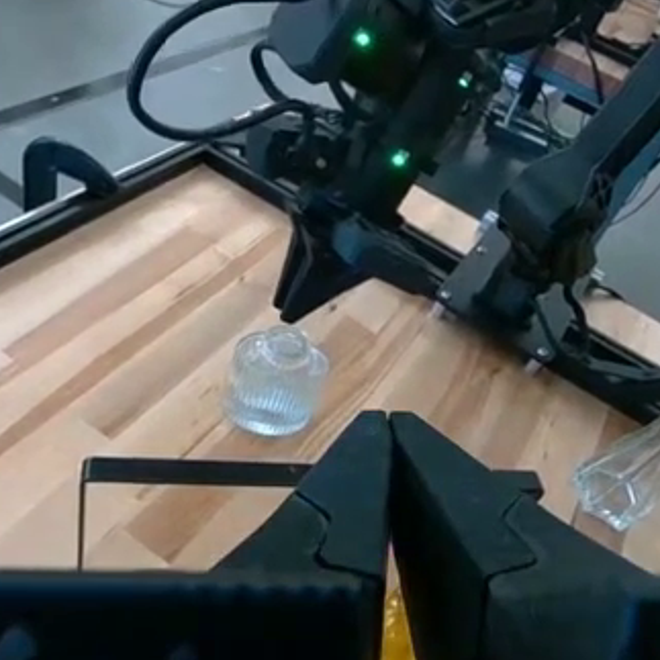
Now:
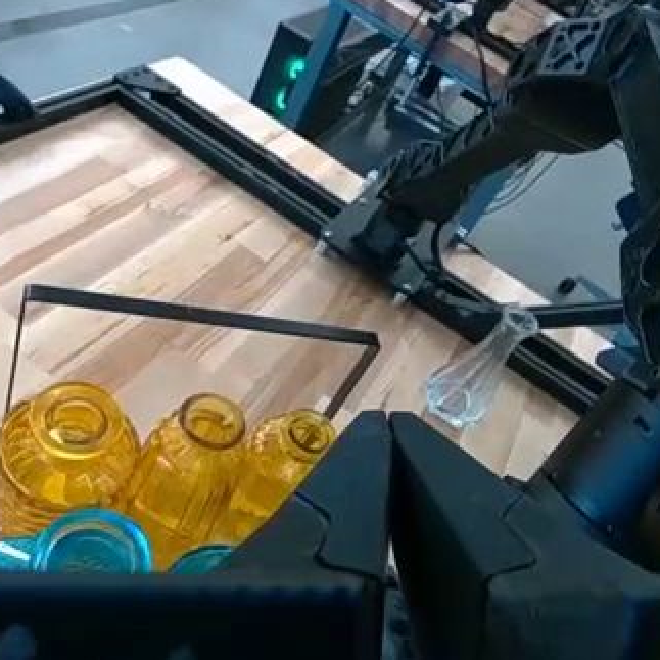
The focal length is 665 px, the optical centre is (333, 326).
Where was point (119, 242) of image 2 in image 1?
[212, 325]
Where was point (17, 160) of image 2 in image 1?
[101, 241]
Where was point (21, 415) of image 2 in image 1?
hidden
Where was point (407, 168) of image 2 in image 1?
[530, 212]
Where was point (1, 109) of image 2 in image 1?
[83, 186]
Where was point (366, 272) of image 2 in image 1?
[492, 336]
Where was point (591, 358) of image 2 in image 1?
out of view
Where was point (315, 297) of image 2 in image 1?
[435, 372]
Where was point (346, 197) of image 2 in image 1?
[461, 246]
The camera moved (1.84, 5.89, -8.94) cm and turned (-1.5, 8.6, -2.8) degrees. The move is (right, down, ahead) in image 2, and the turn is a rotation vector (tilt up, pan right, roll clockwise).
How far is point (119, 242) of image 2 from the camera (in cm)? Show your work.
Match in image 1: (212, 325)
Lens distortion: small
Without the rotation = (212, 325) rotated by (1.5, -8.6, 2.8) degrees = (106, 299)
Disparity in y = 299 − 242 = 57 px
Pixels from centre = 299 − 326 = -27 px
Depth = (focal length × move down − pixels from centre × move ahead) ÷ disparity = (665 × 5.89 − (-27) × (-8.94)) ÷ 57 = (3916.85 − 241.38) ÷ 57 = 3675.47 ÷ 57 = 64.5 cm
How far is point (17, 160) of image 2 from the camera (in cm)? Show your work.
Match in image 1: (101, 241)
Lens distortion: small
Without the rotation = (101, 241) rotated by (1.5, -8.6, 2.8) degrees = (-14, 202)
Disparity in y = 202 − 160 = 42 px
Pixels from centre = 202 − 326 = -124 px
Depth = (focal length × move down − pixels from centre × move ahead) ÷ disparity = (665 × 5.89 − (-124) × (-8.94)) ÷ 42 = (3916.85 − 1108.56) ÷ 42 = 2808.29 ÷ 42 = 66.9 cm
